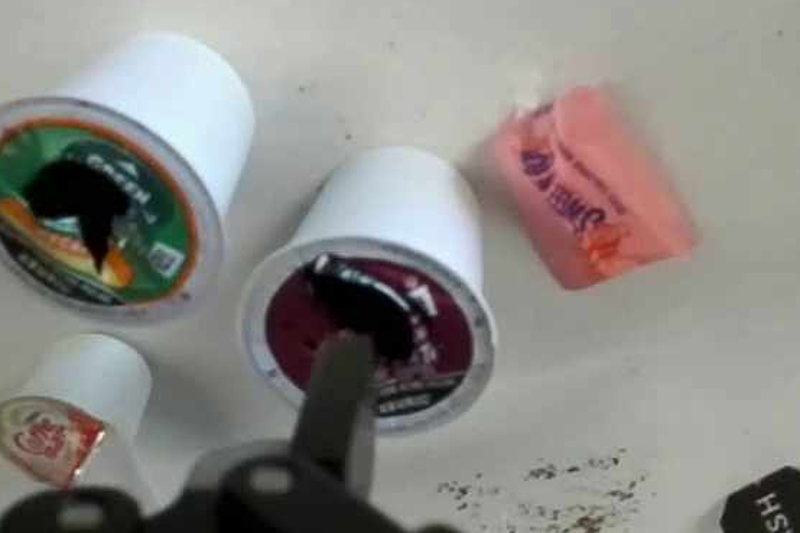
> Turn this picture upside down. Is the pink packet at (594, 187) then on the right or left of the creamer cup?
Left
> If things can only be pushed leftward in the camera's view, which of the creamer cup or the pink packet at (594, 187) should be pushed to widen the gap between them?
The creamer cup
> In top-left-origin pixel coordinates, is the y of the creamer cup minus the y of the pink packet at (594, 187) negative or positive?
Positive
